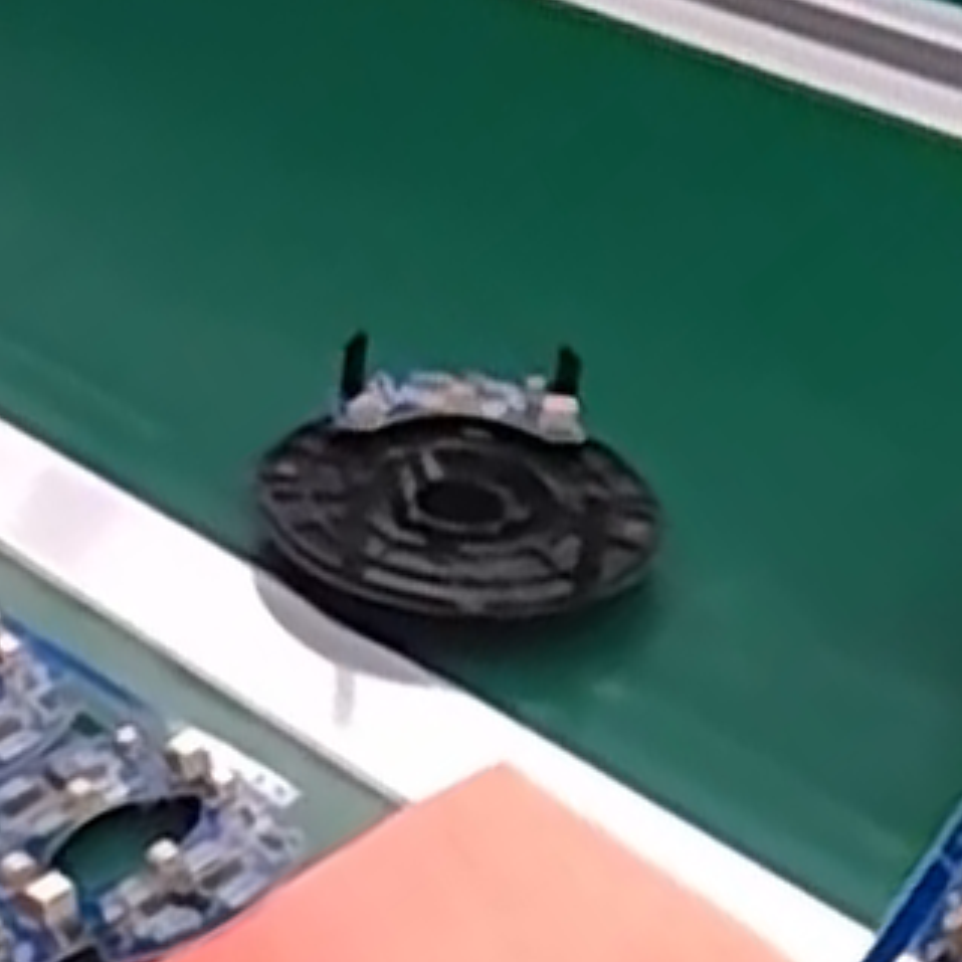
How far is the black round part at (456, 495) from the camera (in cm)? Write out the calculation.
Edge pixels: (251, 495), (655, 495)
Physical span ~ 10.3 cm
Span in pixels = 655 - 251 = 404 px
Focal length ~ 2230 px
Distance from the camera = focal length * physical span / span in pixels = 2230 * 10.3 / 404 = 56.9 cm
